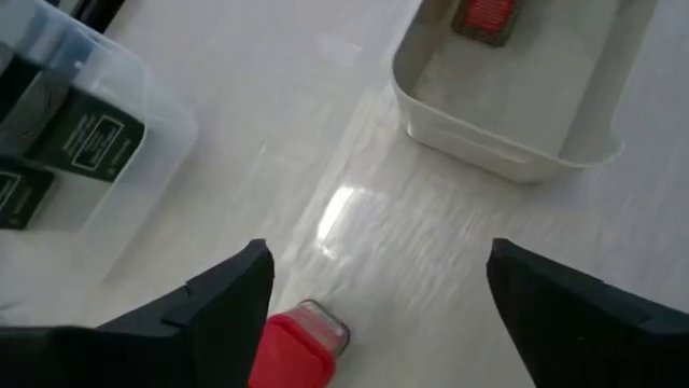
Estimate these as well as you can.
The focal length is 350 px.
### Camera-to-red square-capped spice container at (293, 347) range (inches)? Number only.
7.1

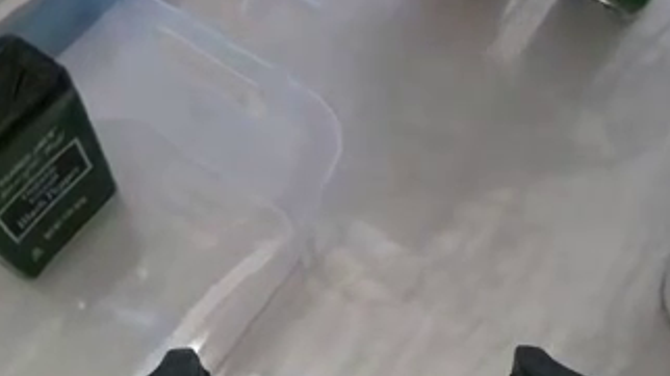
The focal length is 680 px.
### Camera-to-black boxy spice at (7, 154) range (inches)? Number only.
8.8

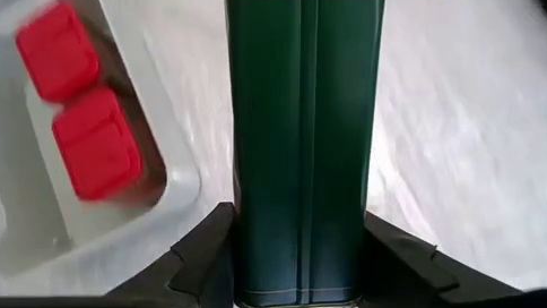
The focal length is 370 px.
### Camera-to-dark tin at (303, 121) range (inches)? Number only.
3.0

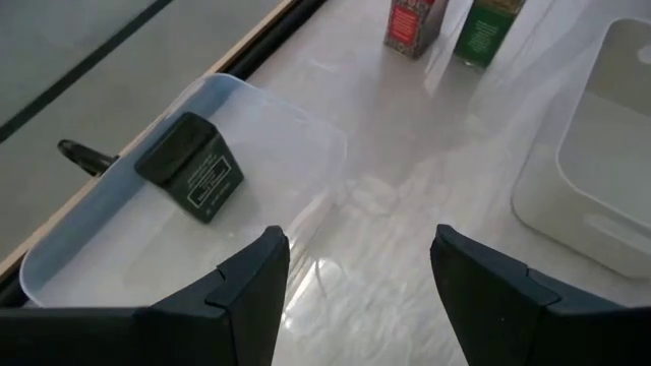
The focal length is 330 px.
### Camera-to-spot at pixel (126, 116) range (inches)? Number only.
53.4

